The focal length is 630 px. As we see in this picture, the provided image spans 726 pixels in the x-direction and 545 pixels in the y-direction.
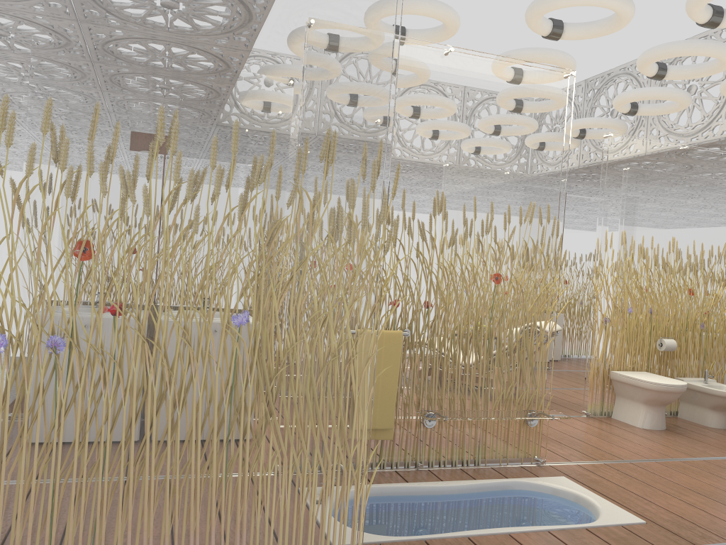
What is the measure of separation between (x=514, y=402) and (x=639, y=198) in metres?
2.84

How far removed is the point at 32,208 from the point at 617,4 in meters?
3.67

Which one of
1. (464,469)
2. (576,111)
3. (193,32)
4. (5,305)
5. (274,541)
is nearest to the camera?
(5,305)

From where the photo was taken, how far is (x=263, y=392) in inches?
90.0

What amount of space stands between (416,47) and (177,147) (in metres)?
2.08

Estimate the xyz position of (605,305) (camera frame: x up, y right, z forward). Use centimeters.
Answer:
(-30, 223, 577)

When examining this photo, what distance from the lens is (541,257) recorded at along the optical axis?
4.08m

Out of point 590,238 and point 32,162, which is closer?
point 32,162

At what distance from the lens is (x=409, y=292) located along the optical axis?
3804 mm

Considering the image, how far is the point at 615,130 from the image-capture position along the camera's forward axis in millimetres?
7456

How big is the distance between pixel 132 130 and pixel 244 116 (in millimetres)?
382

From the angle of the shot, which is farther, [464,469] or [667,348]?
[667,348]

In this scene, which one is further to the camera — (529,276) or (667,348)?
(667,348)

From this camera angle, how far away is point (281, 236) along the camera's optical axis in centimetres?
229

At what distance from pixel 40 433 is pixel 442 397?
2418mm

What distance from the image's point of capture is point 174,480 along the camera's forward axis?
2.20m

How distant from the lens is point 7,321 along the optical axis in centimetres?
202

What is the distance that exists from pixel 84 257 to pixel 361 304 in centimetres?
98

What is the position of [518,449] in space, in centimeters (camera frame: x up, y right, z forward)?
(-115, 101, 408)

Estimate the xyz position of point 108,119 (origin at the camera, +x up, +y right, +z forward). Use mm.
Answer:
(509, -849, 2094)

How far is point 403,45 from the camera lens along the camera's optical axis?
3.74 meters

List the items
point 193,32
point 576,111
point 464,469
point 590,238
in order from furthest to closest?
1. point 590,238
2. point 576,111
3. point 464,469
4. point 193,32

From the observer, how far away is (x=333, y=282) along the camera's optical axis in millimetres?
2356
